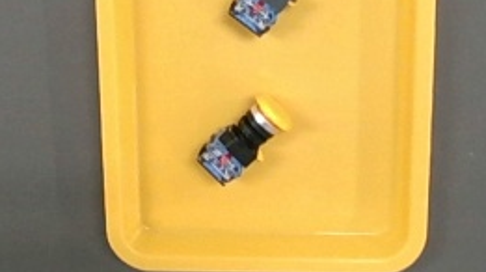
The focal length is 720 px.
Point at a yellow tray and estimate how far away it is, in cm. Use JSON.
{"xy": [336, 198], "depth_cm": 61.3}
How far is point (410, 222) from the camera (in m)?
0.59
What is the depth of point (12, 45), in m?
0.62
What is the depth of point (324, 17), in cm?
58.8
